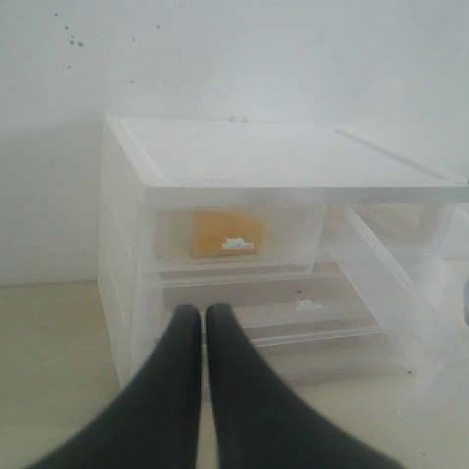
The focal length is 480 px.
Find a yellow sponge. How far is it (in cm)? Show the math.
Pixel: (221, 232)
Edge pixels: (191, 234), (263, 234)
Span in pixels = 263 − 191 = 72 px
True span ≈ 7.0 cm
Depth = focal length × true span / span in pixels = 480 × 7.0 / 72 = 46.7 cm
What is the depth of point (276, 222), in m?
0.451
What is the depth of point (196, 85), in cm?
60.2
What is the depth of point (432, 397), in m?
0.540
